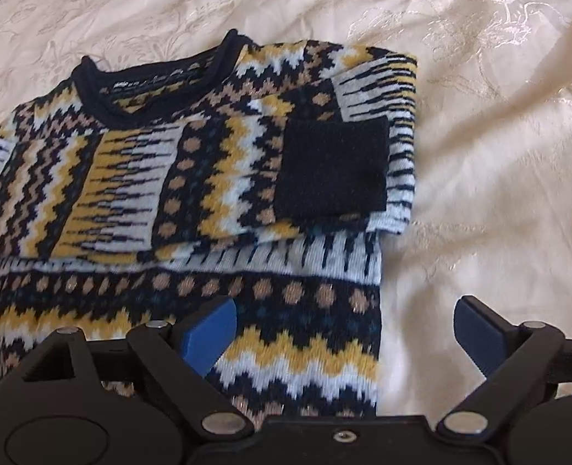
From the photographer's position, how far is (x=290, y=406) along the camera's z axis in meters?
0.189

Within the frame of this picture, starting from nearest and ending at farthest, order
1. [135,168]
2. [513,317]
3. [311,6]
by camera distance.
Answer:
[513,317] → [135,168] → [311,6]

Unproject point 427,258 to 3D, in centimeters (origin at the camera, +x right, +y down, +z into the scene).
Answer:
(7.7, 1.5, 21.7)

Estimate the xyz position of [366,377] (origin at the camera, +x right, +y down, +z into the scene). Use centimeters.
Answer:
(3.8, 7.3, 19.3)

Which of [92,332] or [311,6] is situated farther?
[311,6]

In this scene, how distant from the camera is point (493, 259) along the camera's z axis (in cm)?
20.2

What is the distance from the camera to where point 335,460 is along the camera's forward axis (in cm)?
5.1

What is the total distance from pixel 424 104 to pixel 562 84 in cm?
10.1

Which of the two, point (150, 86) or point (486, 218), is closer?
point (486, 218)

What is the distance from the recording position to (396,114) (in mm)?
247

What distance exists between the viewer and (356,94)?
0.268 m

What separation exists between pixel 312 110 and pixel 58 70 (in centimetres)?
32.0

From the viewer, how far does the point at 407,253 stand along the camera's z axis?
22.3 cm

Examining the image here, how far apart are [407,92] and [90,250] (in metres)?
0.241

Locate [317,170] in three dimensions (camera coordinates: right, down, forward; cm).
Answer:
(1.8, -3.7, 24.3)

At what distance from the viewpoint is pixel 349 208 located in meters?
0.225

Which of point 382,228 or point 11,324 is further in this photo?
point 11,324

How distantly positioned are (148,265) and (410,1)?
1.004ft

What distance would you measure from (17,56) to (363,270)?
0.613m

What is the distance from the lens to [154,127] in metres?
0.306

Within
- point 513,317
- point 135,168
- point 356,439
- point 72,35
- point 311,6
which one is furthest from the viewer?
point 72,35

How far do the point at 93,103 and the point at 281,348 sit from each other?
0.991ft

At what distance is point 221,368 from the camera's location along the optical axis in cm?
20.3
